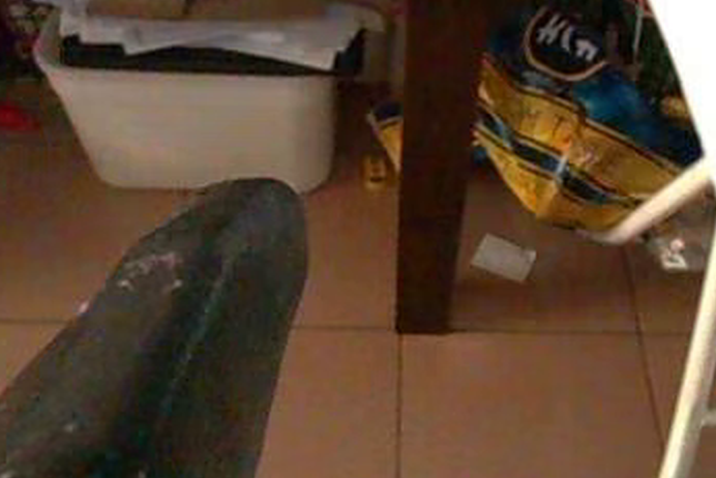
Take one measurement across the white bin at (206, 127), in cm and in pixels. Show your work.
Physical size ≈ 30.1 cm
Opposite edges: (60, 96), (331, 155)
Size in the image = √((331 - 60)² + (155 - 96)²) = 277 px
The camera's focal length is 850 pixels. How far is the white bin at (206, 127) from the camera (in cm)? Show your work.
Distance from the camera = focal length × physical size / size in the image = 850 × 30.1 / 277 = 92.4 cm
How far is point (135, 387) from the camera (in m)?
0.062
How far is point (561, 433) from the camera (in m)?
0.876
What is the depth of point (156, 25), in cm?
85.9
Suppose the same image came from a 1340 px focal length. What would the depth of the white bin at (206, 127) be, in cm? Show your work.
Distance from the camera = focal length × physical size / size in the image = 1340 × 30.1 / 277 = 145.6 cm
